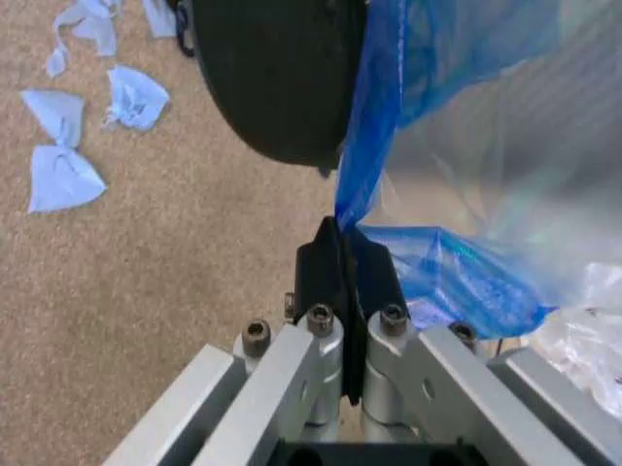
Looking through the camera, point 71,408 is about 0.279 m away.
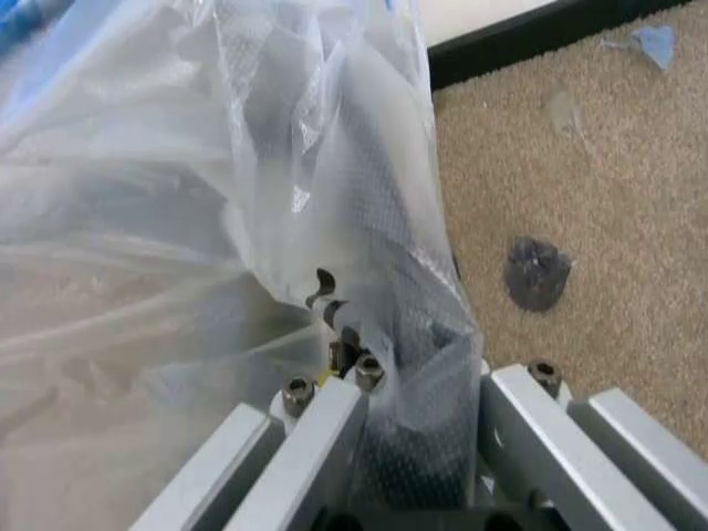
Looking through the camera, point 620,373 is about 0.325 m away.
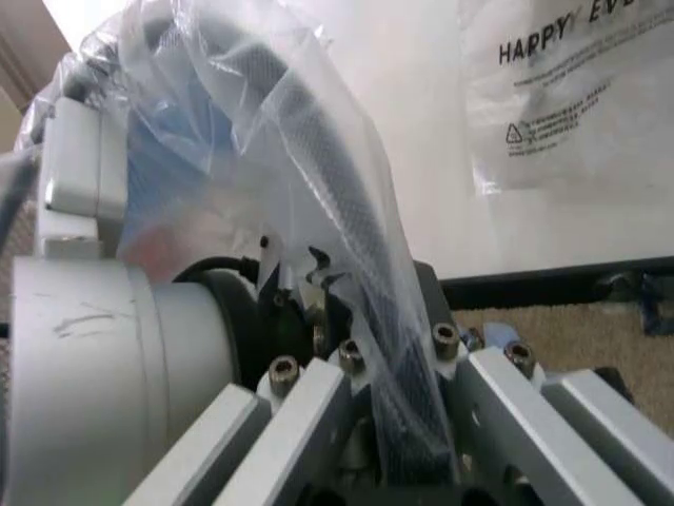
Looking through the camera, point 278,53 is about 0.112 m away.
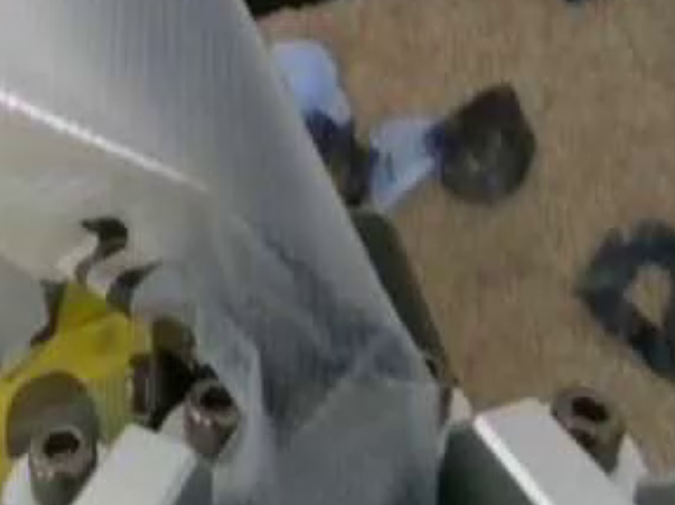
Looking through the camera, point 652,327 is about 0.419 m away.
